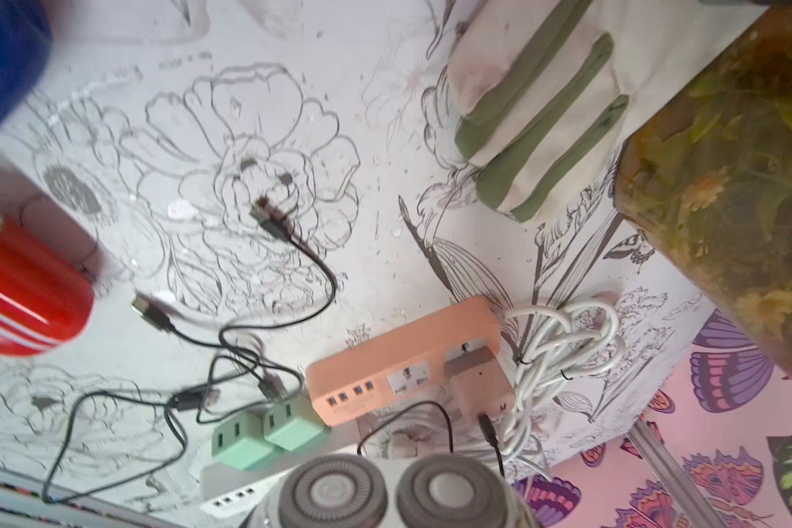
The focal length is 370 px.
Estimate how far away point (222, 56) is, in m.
0.149
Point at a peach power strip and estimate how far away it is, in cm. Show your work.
Position in the image: (365, 376)
Edge pixels: (311, 400), (498, 322)
Span in the image = sqrt((498 - 311)^2 + (400 - 322)^2) = 203 px
Actual span: about 15.4 cm
Distance = focal length * actual span / span in the image = 370 * 15.4 / 203 = 28.1 cm
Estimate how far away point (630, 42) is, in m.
0.185
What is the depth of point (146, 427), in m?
0.286
